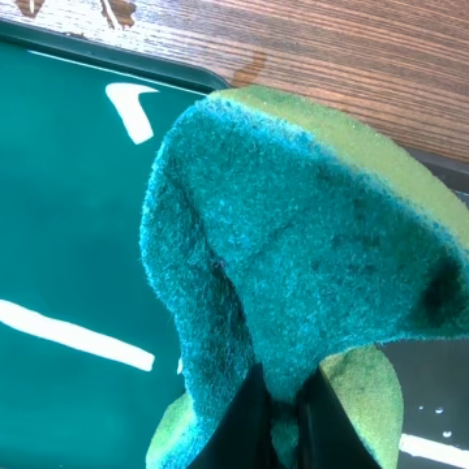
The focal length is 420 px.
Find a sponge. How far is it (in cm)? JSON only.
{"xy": [321, 254], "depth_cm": 7.6}
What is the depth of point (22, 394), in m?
0.25
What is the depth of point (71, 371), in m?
0.25
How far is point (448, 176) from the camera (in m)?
0.21
